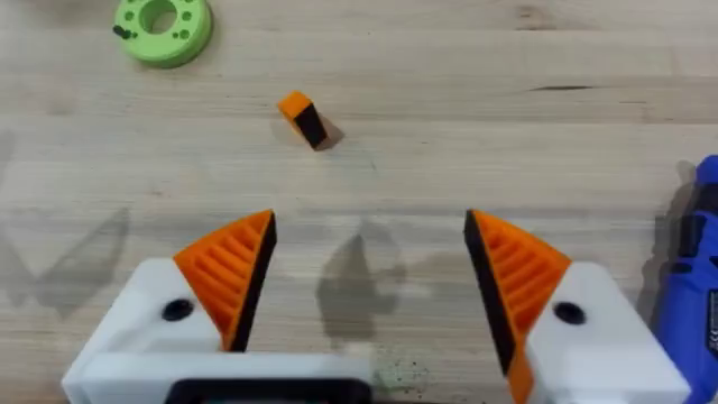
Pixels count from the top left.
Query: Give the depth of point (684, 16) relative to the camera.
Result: 15.1 inches
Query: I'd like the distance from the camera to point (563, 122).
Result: 14.7 inches
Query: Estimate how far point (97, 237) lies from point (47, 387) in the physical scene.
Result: 5.4 inches
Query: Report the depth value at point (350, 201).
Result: 14.7 inches
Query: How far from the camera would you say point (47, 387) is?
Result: 14.3 inches
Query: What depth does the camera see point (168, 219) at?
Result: 15.0 inches
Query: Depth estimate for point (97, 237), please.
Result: 15.0 inches
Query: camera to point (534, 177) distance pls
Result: 14.5 inches
